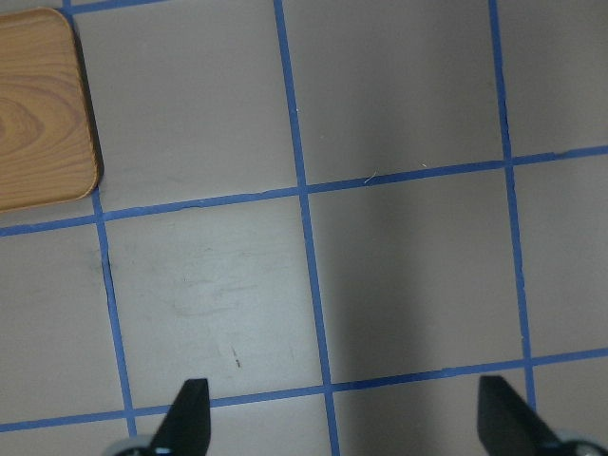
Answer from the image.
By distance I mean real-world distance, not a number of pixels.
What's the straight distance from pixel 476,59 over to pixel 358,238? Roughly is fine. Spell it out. Twenty-five centimetres
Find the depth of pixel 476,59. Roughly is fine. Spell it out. Fifty centimetres
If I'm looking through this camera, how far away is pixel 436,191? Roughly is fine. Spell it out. Fifty-one centimetres
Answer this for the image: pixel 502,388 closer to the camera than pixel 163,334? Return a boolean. True
